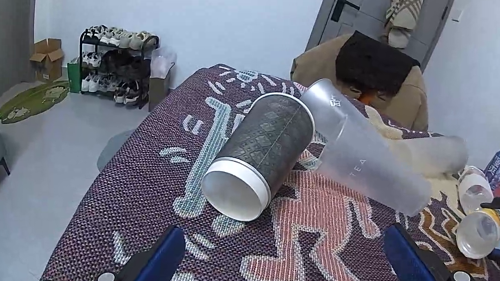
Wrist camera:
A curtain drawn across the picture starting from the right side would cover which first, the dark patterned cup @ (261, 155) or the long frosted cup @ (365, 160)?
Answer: the long frosted cup
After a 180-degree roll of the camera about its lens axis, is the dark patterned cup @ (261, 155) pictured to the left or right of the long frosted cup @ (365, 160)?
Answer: right
